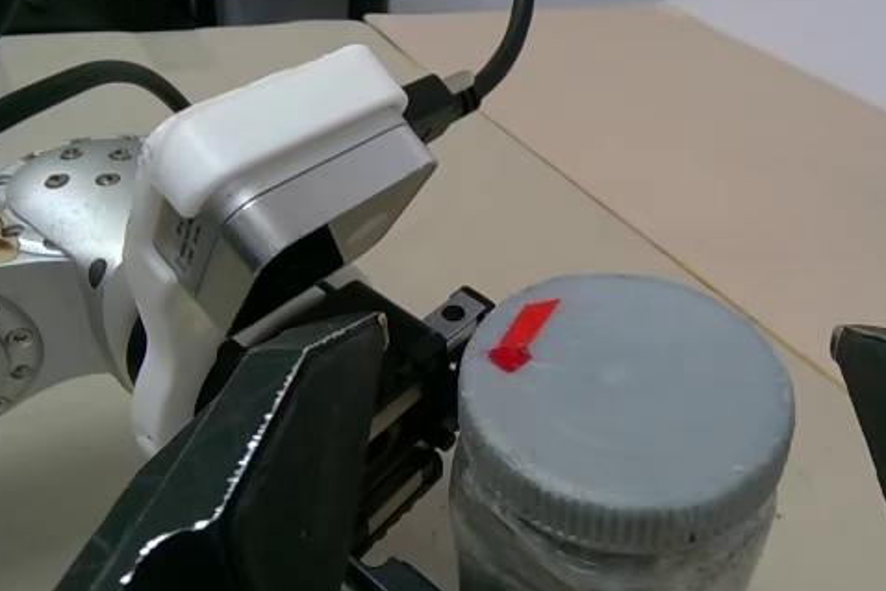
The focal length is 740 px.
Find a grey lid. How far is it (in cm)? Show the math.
Position in the image: (636, 436)
Edges: (460, 414), (792, 414)
Apparent span = 792 - 460 = 332 px
True span ≈ 4.7 cm
Depth = focal length × true span / apparent span = 740 × 4.7 / 332 = 10.5 cm
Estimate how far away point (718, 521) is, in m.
0.09
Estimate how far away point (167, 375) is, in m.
0.14
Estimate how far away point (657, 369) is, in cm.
10.7
